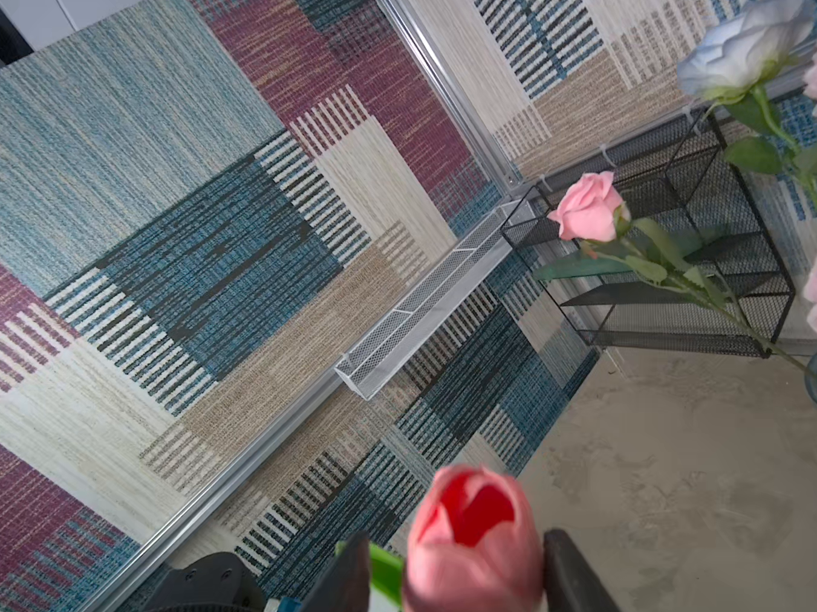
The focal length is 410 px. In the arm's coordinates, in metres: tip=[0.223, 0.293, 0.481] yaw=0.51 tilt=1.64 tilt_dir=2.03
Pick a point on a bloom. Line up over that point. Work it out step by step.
Bloom: at (474, 568)
Going straight down, the gripper lands at: (460, 560)
Error right in the picture ≈ 0.006 m
Error up in the picture ≈ -0.007 m
Picture right, in the arm's axes = (cos(yaw), sin(yaw)) = (cos(0.51), sin(0.51)) = (0.873, 0.488)
Picture up, in the arm's axes = (-sin(yaw), cos(yaw)) = (-0.488, 0.873)
Move = error right · picture right + error up · picture up = 0.006 · (0.873, 0.488) + (-0.007) · (-0.488, 0.873) = (0.009, -0.003) m
New position = tip + move = (0.223, 0.293) + (0.009, -0.003) = (0.232, 0.290) m
Distance to move = √(0.009² + (-0.003)²) = 0.009 m
Already lined up (within 0.02 m)? 0.009 < 0.02, so yes
